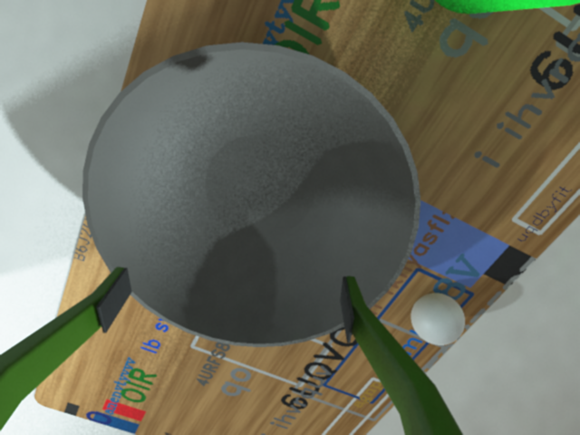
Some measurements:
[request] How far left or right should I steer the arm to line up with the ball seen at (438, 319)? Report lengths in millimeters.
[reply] 134 mm right
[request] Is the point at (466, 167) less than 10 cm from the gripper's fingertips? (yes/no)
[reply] no
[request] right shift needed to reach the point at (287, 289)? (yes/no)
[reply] yes
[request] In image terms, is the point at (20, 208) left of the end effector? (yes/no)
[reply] yes
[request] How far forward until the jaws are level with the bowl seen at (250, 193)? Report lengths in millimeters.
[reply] approximately 108 mm
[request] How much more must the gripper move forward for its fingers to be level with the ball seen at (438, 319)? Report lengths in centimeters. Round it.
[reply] approximately 8 cm
